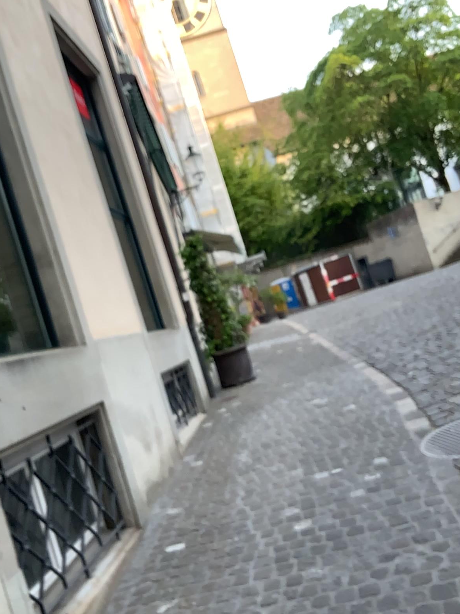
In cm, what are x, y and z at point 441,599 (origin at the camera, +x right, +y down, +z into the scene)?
(80, 110, 238)

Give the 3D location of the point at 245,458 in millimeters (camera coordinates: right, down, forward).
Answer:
(118, 1153, 4846)

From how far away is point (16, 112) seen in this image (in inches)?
165

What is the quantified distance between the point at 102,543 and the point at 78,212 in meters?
2.43

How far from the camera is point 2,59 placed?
4.27 m

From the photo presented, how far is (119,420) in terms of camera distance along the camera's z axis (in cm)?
445

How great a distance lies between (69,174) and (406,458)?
3213mm

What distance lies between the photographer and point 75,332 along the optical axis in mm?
4124

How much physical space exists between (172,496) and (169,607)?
153 cm

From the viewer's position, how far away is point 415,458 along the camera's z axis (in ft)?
12.8

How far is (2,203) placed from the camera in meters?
4.26

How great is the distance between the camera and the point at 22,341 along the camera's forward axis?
4.28 metres

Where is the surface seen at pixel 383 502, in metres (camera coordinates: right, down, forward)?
(0.82, 1.04, 3.38)

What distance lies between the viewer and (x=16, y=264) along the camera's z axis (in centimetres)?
431

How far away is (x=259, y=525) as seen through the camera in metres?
3.57

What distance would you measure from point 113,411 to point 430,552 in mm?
2285
